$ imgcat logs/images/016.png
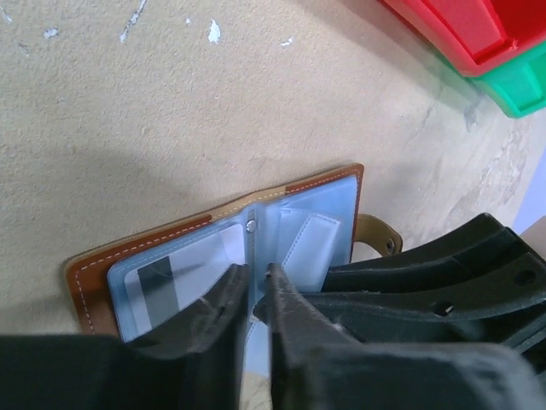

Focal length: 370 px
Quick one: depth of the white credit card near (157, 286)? approximately 14.4 centimetres
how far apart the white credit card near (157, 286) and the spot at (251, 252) approximately 4.7 centimetres
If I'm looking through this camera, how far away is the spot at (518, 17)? approximately 20.3 centimetres
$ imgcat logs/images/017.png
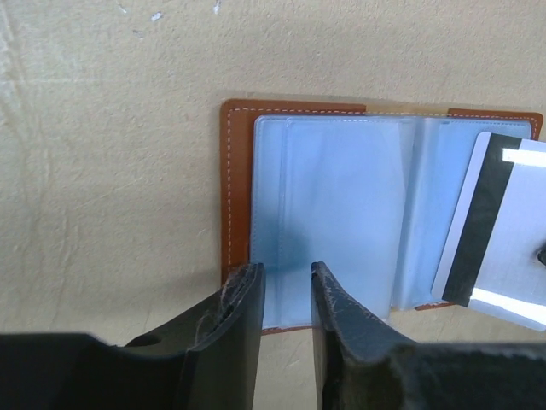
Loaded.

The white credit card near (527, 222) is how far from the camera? approximately 15.6 centimetres
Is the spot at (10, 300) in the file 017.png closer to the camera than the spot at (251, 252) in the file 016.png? yep
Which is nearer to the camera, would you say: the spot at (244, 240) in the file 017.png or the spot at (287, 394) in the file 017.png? the spot at (244, 240) in the file 017.png
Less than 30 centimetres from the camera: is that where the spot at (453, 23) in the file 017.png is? yep
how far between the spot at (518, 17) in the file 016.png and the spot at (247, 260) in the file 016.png approximately 20.1 centimetres
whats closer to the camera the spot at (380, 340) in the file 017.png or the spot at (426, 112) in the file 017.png the spot at (380, 340) in the file 017.png
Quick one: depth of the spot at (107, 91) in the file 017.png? approximately 12.7 centimetres
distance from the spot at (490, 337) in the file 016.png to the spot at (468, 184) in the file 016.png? approximately 27.1 centimetres
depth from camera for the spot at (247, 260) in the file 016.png approximately 17.4 centimetres
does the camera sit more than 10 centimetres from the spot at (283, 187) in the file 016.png yep
